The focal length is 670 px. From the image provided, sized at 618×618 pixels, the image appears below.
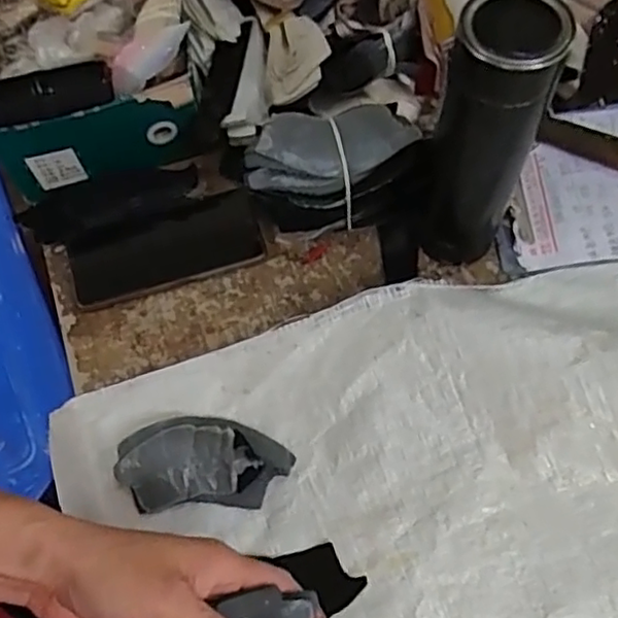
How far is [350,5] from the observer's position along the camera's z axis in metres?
0.63

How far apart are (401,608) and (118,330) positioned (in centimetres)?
30.4

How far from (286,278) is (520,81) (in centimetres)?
25.1

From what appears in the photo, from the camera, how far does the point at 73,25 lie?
1.903ft

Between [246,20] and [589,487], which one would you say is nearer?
[589,487]

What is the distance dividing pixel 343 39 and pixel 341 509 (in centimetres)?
39.5

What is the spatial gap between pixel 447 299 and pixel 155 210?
0.27m

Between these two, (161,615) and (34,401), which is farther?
(34,401)

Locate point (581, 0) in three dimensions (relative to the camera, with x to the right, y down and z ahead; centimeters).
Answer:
(22.9, -26.0, 57.0)

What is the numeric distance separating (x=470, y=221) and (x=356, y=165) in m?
0.10

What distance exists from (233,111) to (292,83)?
0.208 ft

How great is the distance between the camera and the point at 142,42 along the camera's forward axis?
0.56 m

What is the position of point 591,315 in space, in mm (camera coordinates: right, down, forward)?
(226, 6, 538)

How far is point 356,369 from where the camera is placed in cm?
51.3

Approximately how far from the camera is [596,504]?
0.48 meters

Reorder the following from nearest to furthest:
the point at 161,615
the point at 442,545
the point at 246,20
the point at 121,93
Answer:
the point at 161,615
the point at 442,545
the point at 121,93
the point at 246,20

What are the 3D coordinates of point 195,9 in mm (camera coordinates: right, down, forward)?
(-106, -277, 620)

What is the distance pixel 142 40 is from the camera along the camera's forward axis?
559 millimetres

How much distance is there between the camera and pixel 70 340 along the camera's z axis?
1.790 ft

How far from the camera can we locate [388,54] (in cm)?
58.5

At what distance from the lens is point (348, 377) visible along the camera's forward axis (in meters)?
0.51

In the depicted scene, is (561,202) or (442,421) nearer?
(442,421)

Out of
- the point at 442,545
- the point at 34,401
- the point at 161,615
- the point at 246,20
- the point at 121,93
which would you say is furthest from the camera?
the point at 34,401
